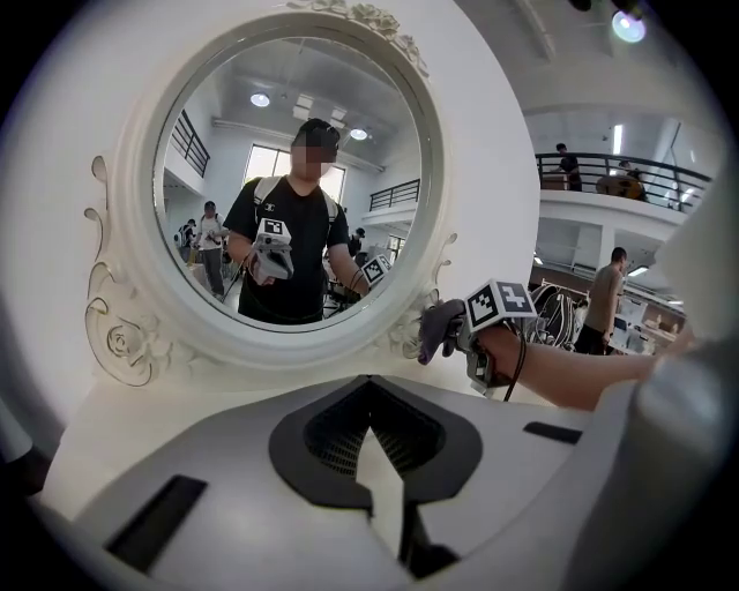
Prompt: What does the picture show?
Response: A fisheye view from a gripper facing an ornate white mirror that reflects a person in a black shirt, with a bright two-level room behind.

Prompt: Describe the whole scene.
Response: A grey gripper with a black opening points at a round mirror in an ornate white frame. The mirror reflects a person in a black shirt with a blurred face, holding devices with black and white marker cubes. To the right, an arm holds a marker cube, and other people are visible in a large room with a railed upper level.

Prompt: What's the distance to the cloth seen at 440,328 from the camera position?
Response: In camera coordinates, the cloth seen at 440,328 has a depth of 349 mm.

